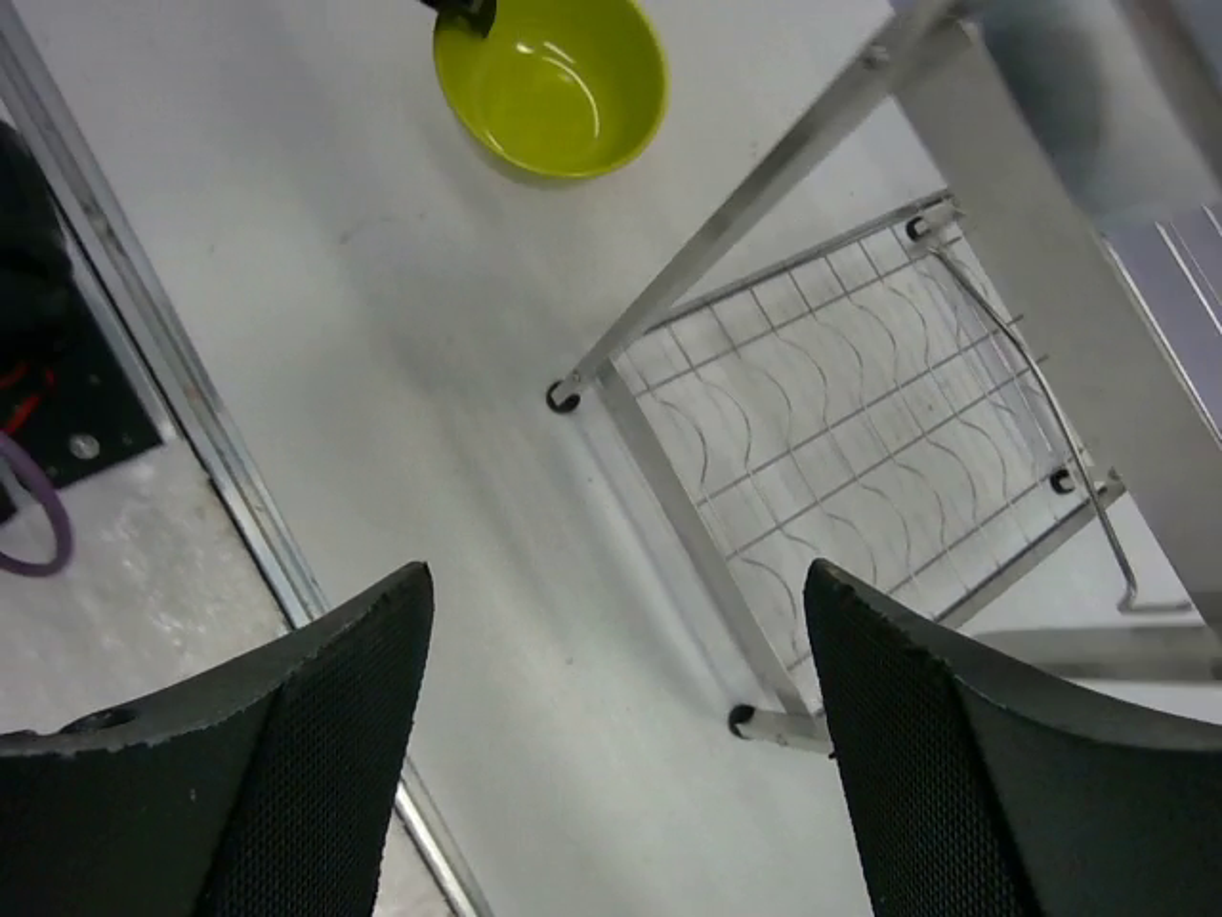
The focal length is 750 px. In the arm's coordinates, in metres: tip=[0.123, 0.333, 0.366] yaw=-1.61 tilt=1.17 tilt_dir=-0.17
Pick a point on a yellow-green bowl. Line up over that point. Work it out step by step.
Yellow-green bowl: pixel (562, 90)
Spot straight below the gripper: (462, 641)
Error right in the picture ≈ 0.024 m
Error up in the picture ≈ 0.298 m
Picture right, in the arm's axes = (cos(yaw), sin(yaw)) = (cos(-1.61), sin(-1.61)) = (-0.039, -0.999)
Picture up, in the arm's axes = (-sin(yaw), cos(yaw)) = (0.999, -0.039)
Move = error right × picture right + error up × picture up = 0.024 × (-0.039, -0.999) + 0.298 × (0.999, -0.039) = (0.297, -0.036) m
New position = tip + move = (0.123, 0.333) + (0.297, -0.036) = (0.420, 0.297) m
Length of the move = √(0.297² + (-0.036)²) = 0.299 m
Lined up already (within 0.02 m)? 0.299 ≥ 0.02, so no
